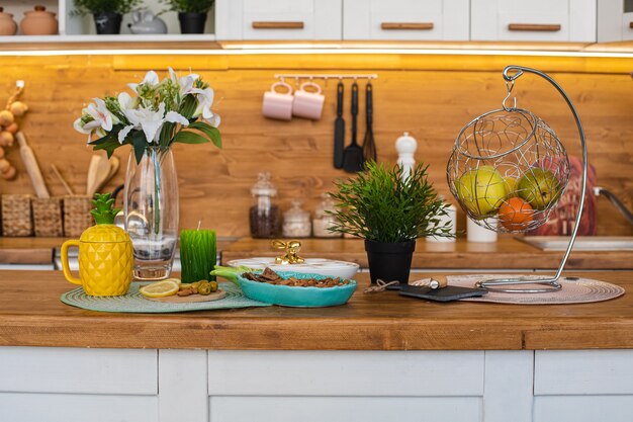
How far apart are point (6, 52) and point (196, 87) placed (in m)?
1.71

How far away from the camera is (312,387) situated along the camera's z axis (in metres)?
1.25

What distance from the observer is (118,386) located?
126cm

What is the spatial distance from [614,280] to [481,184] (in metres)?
0.52

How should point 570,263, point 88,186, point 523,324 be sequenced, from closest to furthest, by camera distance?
point 523,324, point 570,263, point 88,186

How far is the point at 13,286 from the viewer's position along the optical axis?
1562 millimetres

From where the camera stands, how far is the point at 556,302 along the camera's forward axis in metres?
1.38

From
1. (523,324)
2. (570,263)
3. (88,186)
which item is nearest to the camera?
(523,324)

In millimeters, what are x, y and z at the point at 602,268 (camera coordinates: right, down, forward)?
(914, 184, 2469)

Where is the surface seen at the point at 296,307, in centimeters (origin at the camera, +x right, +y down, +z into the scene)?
(-3, 17, 133)

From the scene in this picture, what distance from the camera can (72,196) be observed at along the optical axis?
2.96 metres

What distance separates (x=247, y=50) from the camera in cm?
288

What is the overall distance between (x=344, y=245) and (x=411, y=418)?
4.69ft

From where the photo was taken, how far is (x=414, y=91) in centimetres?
308

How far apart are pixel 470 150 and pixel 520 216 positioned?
166 cm

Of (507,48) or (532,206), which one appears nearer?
(532,206)

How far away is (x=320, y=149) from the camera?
309cm

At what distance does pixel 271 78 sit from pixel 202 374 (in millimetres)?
1985

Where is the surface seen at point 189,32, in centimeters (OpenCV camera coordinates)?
(-45, -63, 275)

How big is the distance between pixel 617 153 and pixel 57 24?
2235 millimetres

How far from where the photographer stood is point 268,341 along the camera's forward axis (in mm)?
1221

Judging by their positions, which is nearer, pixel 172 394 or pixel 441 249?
pixel 172 394

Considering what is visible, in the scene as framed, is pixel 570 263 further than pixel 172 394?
Yes
